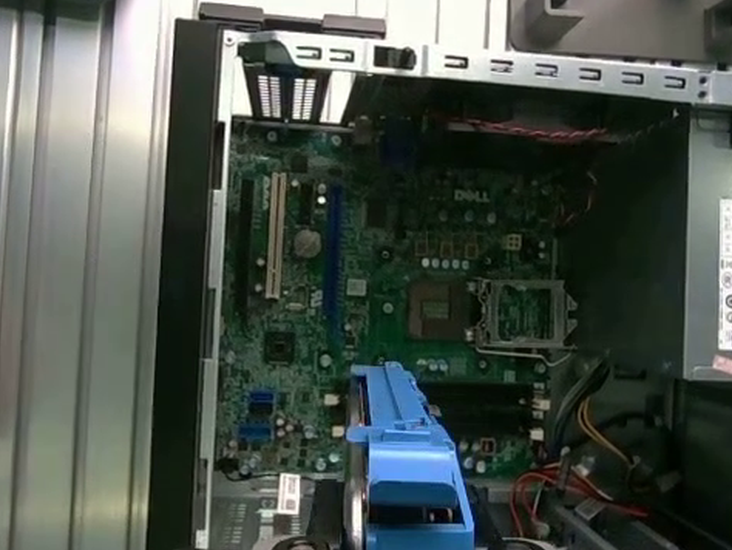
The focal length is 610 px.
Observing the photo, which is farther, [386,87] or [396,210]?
[396,210]

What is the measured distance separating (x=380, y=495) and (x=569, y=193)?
36.3cm

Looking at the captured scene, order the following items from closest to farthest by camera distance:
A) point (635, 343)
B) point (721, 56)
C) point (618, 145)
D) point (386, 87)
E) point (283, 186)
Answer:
point (386, 87), point (635, 343), point (618, 145), point (283, 186), point (721, 56)

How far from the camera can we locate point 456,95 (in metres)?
0.300

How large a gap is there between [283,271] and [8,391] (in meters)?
0.210

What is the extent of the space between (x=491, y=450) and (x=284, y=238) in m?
0.212

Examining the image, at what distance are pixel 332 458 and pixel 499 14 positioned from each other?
0.354 meters

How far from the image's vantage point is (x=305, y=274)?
0.431 meters

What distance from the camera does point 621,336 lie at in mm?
373

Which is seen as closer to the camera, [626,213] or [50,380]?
[626,213]

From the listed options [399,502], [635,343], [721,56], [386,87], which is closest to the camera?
[399,502]

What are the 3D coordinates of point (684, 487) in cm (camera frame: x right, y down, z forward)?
(23.9, 15.9, 46.1)

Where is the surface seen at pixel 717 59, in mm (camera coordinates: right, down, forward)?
(280, -172, 485)

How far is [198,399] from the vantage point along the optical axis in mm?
269

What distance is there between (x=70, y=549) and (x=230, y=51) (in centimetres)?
36.1

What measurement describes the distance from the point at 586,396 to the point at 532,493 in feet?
0.270

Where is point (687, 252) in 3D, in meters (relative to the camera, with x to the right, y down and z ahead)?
(0.166, -0.012, 0.316)

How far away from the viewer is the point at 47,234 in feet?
1.396

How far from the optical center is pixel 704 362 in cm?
31.5

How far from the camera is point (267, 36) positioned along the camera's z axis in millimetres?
274

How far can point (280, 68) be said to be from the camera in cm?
29.7

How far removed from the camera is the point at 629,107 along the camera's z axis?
12.26 inches

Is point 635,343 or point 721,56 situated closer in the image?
point 635,343
